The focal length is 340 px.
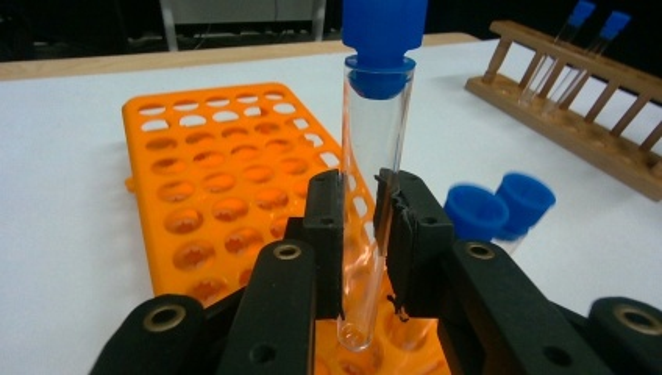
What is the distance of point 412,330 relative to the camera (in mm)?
123

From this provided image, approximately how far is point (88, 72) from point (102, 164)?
20.8 centimetres

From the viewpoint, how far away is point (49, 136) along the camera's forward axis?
27.0cm

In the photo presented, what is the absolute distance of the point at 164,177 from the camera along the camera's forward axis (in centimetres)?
18.5

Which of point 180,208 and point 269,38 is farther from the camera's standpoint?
point 269,38

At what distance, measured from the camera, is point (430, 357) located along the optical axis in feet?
0.410

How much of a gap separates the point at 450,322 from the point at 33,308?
20.5 cm

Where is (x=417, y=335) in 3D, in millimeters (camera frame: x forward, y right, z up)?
(123, 32, -54)

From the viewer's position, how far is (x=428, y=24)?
1524mm

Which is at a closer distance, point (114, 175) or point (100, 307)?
point (100, 307)

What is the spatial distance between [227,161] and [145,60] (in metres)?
0.327

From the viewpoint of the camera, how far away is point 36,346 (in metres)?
0.159

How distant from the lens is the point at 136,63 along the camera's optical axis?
0.422 meters

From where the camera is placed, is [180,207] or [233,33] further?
[233,33]

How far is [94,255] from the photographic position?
198 millimetres

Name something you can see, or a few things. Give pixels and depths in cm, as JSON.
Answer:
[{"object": "blue cap", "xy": [383, 27], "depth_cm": 5.9}, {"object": "tube", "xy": [377, 157], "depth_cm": 7.2}]

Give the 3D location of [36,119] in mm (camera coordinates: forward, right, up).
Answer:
(285, -249, 58)
